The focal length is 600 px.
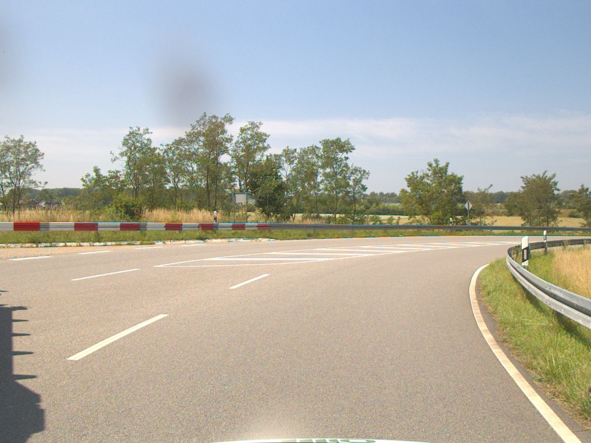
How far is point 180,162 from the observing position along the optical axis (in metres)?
40.7

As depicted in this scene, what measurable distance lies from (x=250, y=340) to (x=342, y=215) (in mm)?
36639

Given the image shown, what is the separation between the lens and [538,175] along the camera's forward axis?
5717 centimetres

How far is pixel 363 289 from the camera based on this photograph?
13132 millimetres

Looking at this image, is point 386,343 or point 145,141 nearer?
point 386,343

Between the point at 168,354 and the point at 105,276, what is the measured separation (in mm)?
7748

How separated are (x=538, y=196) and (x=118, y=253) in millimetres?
48210

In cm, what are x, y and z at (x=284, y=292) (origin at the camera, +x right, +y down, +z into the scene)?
(-22, 138, 1219)

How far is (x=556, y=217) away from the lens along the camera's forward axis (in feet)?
193

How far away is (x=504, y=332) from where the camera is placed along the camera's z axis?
8556mm

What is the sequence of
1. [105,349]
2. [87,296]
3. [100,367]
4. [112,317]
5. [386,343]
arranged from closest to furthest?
[100,367] → [105,349] → [386,343] → [112,317] → [87,296]

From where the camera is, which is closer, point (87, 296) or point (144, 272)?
point (87, 296)

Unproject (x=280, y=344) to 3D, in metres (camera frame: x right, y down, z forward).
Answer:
(-0.18, 1.41, 7.17)

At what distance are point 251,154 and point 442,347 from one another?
32131 mm

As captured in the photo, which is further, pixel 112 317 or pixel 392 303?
pixel 392 303

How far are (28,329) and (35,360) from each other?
5.26 feet

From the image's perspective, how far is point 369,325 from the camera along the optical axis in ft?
28.5

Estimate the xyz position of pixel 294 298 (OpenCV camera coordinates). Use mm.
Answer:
(-7, 1388, 11311)

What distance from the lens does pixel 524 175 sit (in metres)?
62.5

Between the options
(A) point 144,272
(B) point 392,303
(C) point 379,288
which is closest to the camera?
(B) point 392,303

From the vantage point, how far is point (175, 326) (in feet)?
26.3

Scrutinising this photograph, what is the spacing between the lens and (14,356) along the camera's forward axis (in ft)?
20.1

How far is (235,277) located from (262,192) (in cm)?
2715
